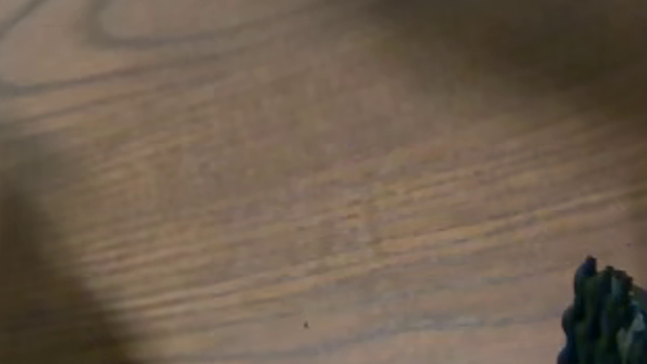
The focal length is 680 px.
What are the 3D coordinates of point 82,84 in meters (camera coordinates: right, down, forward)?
(-0.134, -0.054, 0.358)

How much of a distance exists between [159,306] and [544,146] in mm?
188

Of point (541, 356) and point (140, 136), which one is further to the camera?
point (140, 136)

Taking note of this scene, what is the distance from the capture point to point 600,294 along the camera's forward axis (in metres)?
0.100

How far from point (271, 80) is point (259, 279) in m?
0.097

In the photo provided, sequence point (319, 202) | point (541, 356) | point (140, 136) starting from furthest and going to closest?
1. point (140, 136)
2. point (319, 202)
3. point (541, 356)

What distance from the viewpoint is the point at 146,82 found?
1.144 feet

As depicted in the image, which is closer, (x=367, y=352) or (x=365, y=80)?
(x=367, y=352)

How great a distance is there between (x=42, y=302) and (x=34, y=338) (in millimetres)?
18

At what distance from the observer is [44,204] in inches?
13.76

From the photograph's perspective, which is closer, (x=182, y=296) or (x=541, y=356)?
(x=541, y=356)

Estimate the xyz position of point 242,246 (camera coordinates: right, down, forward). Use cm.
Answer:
(-3.9, 3.0, 32.2)

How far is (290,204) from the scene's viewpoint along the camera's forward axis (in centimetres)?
32.1

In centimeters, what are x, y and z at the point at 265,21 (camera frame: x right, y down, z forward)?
(-3.0, -8.2, 33.9)

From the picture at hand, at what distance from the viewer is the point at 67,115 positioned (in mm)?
357

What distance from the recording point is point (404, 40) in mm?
322

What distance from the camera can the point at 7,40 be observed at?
0.376 metres

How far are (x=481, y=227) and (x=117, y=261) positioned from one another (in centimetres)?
17.3

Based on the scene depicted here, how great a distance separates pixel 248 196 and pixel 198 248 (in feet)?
0.115

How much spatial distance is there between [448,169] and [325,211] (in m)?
0.057

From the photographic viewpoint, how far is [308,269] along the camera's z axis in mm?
314

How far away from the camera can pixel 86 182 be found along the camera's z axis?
347 millimetres

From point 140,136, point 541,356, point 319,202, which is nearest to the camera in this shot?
point 541,356
